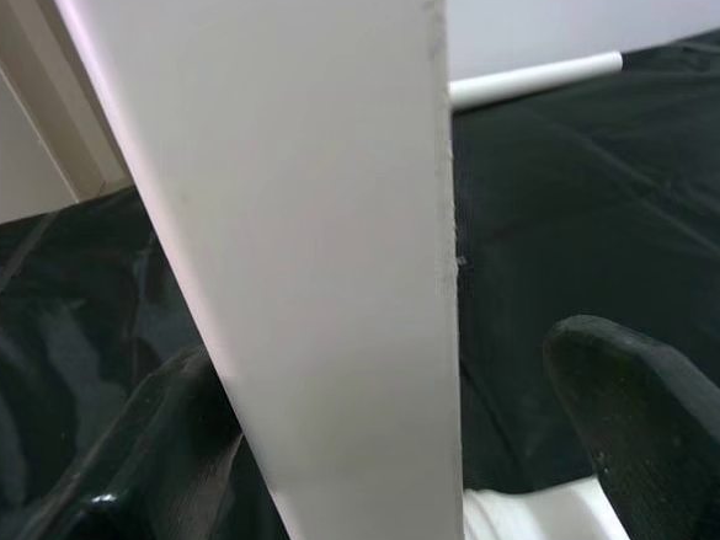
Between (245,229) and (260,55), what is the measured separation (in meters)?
0.020

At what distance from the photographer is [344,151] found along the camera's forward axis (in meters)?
0.059

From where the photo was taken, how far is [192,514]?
0.222 feet

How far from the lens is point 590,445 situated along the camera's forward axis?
0.278 ft

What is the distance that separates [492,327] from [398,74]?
21.6 cm

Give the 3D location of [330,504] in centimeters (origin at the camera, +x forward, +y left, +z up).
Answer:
(8.7, 0.5, -4.2)

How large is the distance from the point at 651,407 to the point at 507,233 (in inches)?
10.76

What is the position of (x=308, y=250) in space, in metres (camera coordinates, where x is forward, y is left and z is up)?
(0.063, 0.007, 0.002)

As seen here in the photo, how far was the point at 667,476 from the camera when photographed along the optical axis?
0.215 ft

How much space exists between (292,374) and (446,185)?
0.111 feet

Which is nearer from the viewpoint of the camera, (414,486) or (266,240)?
(266,240)

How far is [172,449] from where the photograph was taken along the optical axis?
0.064 meters

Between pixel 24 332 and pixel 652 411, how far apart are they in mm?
389

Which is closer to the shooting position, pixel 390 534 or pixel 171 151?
pixel 171 151

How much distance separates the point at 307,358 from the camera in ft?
0.229

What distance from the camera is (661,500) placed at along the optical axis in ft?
0.220

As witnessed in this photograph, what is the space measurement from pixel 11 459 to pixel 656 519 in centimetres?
28.3

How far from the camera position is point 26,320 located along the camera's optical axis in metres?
0.358

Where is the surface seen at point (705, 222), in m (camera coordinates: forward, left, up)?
(0.303, -0.211, 0.029)

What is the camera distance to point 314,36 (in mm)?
55

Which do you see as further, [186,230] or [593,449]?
[593,449]
